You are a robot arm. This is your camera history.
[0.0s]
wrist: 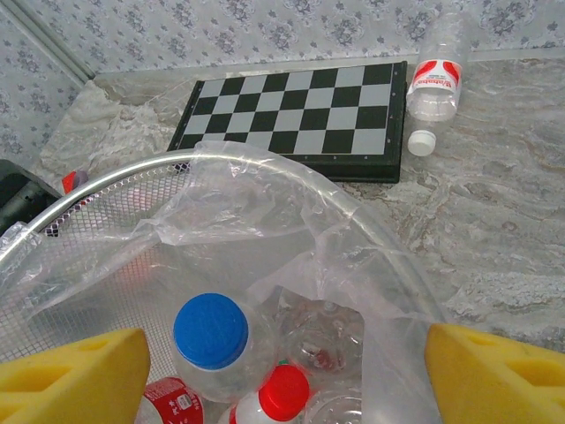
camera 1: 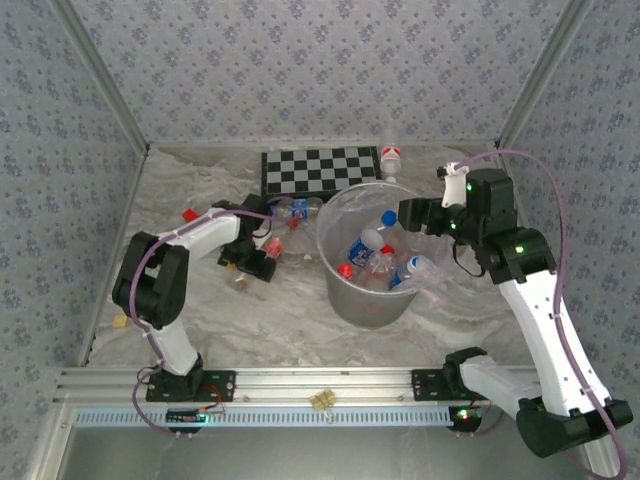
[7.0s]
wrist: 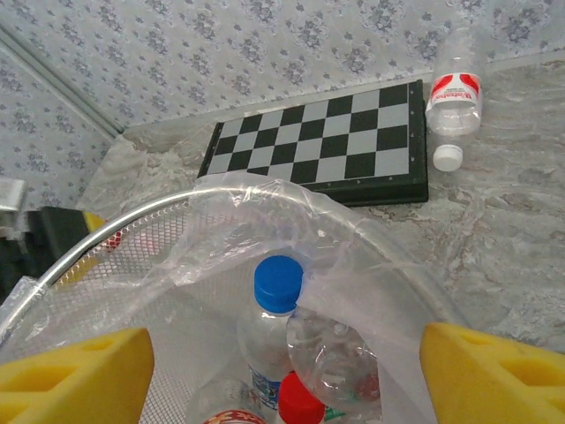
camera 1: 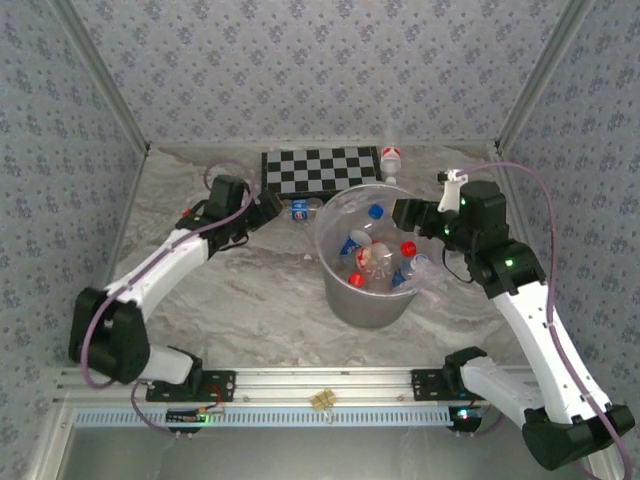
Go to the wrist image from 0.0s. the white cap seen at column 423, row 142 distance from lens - 16.4 inches
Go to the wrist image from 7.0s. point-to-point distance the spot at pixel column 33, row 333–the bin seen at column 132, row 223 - 3.3 inches
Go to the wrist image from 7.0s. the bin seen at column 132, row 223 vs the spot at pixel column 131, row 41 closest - the bin seen at column 132, row 223
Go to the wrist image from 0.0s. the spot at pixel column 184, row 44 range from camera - 27.1 inches
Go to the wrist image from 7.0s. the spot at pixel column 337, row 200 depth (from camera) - 18.3 inches
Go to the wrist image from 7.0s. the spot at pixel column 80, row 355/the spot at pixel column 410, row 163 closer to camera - the spot at pixel column 80, row 355
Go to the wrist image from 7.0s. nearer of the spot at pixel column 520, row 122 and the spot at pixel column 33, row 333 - the spot at pixel column 33, row 333
